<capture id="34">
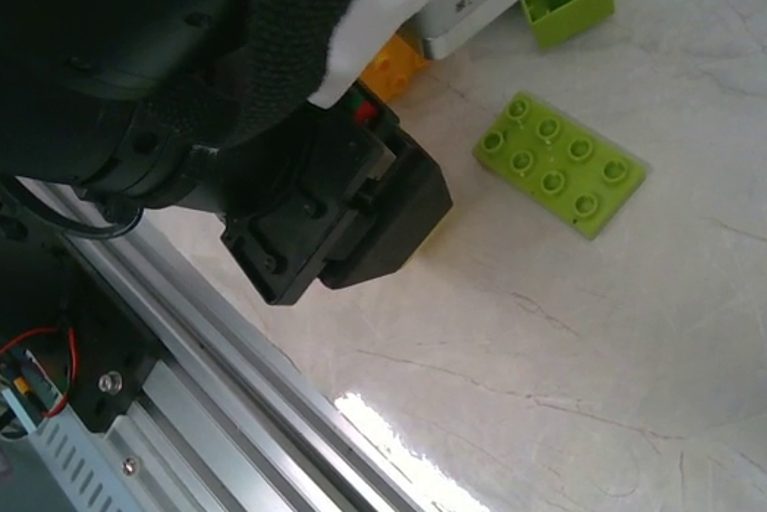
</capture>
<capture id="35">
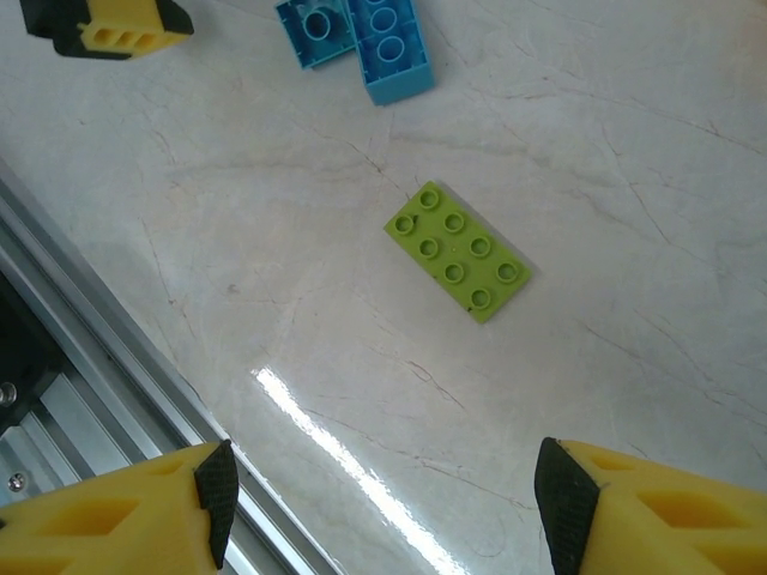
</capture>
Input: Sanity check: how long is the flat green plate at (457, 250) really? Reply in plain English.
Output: It's about 6.4 centimeters long.
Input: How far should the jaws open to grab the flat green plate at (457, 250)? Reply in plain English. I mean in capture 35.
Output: 3.2 centimeters, roughly.
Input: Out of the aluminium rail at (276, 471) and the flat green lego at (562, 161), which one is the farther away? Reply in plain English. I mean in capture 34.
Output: The aluminium rail is further away.
